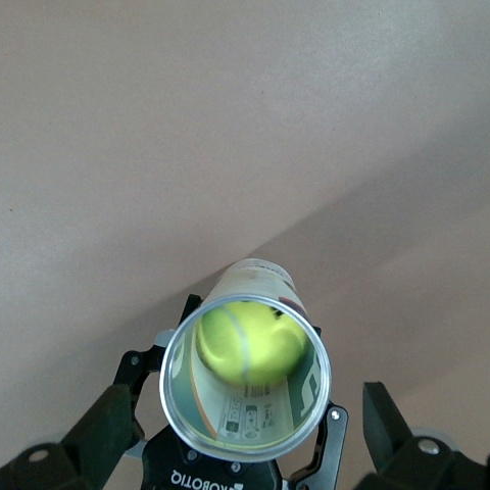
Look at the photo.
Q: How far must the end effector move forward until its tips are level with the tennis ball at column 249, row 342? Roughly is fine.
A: Around 2 inches forward.
